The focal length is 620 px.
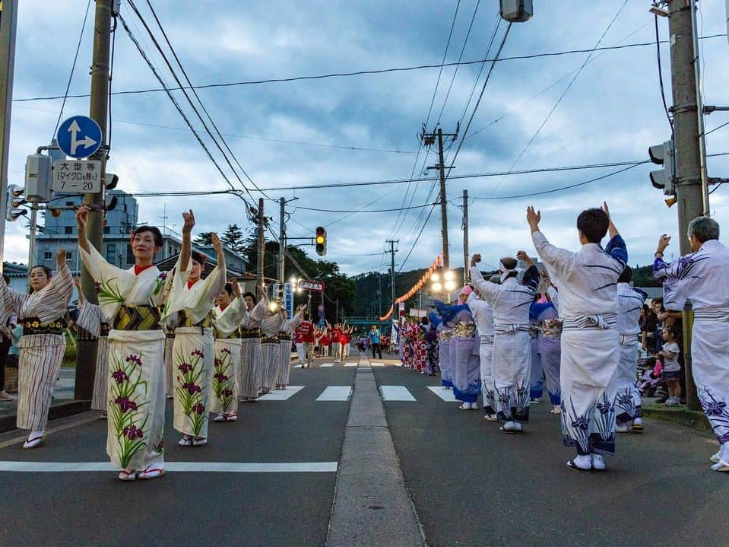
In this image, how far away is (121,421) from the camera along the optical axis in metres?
4.38

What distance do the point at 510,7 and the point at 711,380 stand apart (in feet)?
17.4

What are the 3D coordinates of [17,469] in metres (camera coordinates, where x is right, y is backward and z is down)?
(-2.65, -4.69, 1.50)

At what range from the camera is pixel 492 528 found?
327 centimetres

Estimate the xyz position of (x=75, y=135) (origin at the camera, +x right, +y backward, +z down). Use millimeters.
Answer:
(-4172, -8877, -1986)

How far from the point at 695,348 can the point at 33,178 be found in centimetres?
875

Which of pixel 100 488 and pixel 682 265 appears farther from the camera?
pixel 682 265

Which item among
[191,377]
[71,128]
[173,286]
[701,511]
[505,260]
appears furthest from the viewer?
[71,128]

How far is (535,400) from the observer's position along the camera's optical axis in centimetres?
1036

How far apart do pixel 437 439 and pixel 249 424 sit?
2.40 m

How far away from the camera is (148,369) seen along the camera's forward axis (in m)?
4.51

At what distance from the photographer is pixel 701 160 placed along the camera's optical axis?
762 centimetres

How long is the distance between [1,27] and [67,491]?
943cm

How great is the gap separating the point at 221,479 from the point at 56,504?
3.53ft

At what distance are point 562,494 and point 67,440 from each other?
479 centimetres

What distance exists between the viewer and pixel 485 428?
6.88 metres

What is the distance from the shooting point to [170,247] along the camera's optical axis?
160 ft

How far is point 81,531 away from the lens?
3191mm

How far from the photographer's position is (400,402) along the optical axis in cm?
973

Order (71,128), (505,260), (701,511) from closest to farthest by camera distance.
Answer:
1. (701,511)
2. (505,260)
3. (71,128)

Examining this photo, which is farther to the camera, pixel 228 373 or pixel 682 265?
pixel 228 373

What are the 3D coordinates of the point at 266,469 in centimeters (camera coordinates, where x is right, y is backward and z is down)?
(-74, -468, 149)

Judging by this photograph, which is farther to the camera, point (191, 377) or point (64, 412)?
point (64, 412)
